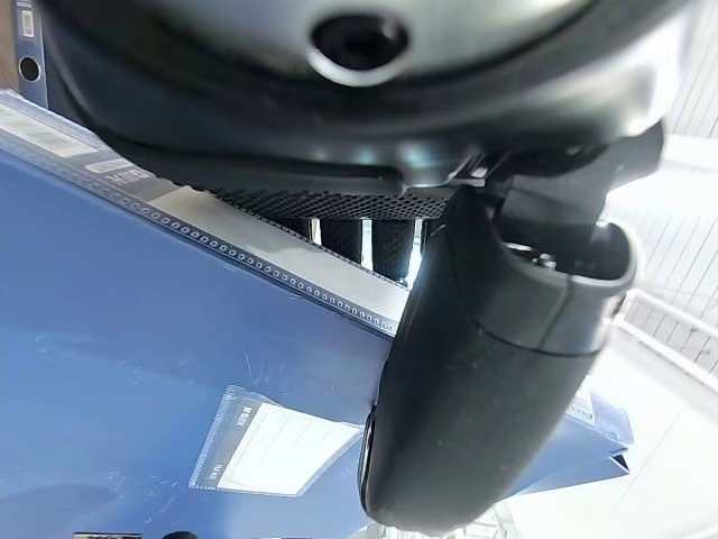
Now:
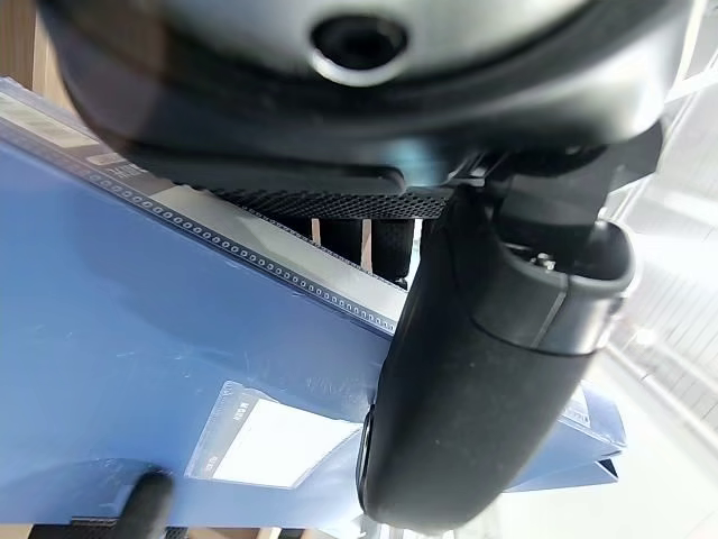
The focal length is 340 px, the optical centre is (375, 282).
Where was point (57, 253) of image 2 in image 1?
out of view
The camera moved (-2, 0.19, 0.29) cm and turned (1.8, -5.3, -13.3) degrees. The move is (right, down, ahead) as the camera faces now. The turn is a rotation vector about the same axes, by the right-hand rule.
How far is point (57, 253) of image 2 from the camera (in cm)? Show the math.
Same point in image 1: out of view, so can't triangulate
Depth by eye ≈ 8.6 cm
